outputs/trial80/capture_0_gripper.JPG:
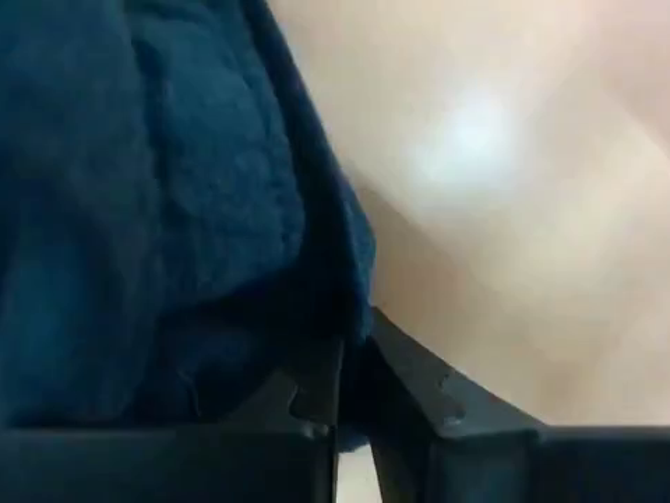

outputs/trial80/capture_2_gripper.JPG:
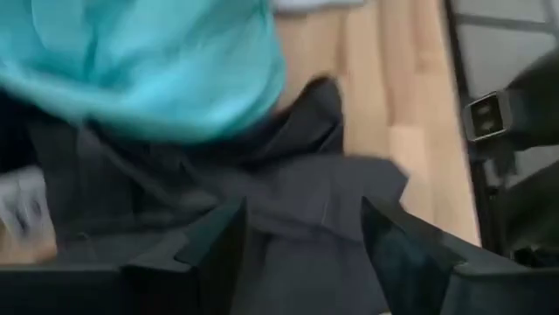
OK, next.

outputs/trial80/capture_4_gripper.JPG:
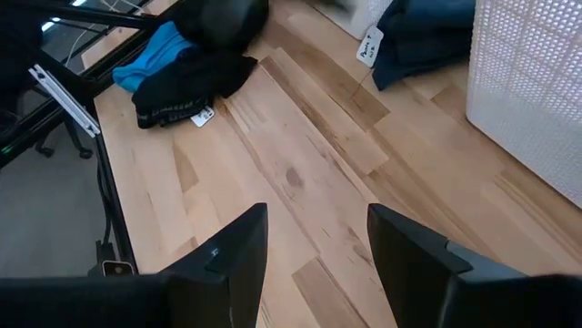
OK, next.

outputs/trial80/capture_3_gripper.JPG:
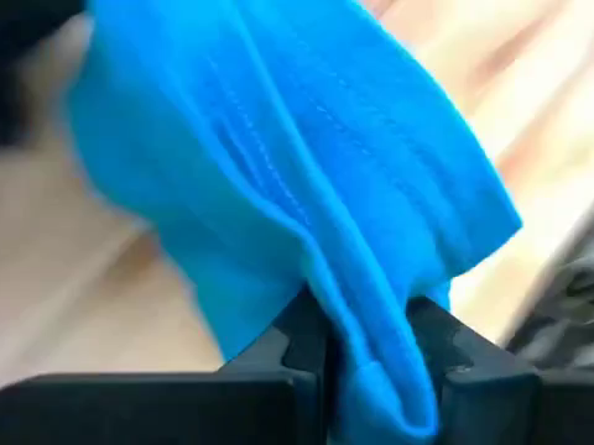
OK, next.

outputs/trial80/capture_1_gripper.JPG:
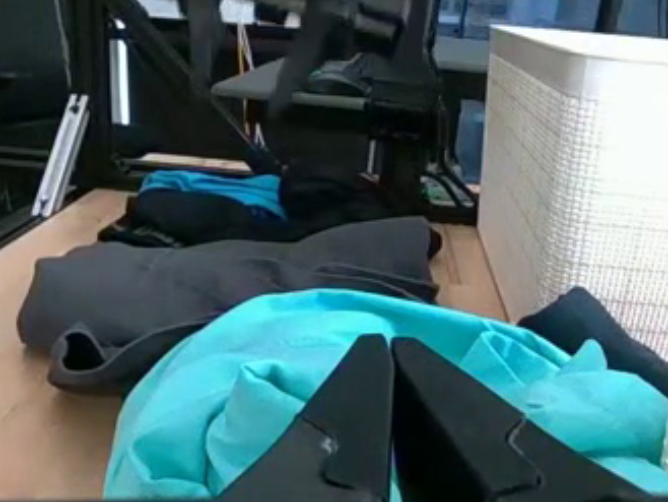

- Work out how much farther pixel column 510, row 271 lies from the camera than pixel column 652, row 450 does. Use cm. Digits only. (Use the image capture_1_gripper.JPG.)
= 30.0
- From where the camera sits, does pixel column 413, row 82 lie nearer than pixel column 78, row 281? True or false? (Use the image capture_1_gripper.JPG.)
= false
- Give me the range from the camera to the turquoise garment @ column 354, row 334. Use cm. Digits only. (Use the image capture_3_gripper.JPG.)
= 6.9
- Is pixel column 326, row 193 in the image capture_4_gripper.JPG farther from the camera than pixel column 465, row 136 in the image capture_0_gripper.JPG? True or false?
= true
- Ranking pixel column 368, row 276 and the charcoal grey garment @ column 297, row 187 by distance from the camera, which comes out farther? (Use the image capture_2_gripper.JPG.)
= pixel column 368, row 276
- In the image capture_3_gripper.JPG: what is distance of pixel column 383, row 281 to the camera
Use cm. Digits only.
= 7.5
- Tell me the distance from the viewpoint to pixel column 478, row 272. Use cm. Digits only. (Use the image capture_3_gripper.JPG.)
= 26.7
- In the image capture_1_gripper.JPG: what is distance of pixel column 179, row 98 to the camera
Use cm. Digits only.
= 79.5
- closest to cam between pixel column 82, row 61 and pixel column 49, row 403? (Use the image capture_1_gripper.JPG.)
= pixel column 49, row 403
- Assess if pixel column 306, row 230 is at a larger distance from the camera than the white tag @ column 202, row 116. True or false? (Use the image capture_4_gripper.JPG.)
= false
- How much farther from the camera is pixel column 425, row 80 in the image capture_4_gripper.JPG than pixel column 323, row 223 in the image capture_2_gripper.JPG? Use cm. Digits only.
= 17.7
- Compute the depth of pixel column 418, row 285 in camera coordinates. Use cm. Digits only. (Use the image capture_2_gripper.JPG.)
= 7.1
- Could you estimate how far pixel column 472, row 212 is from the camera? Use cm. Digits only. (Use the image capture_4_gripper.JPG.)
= 31.1
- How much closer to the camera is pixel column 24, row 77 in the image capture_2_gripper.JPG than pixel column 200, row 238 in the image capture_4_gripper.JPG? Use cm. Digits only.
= 22.1
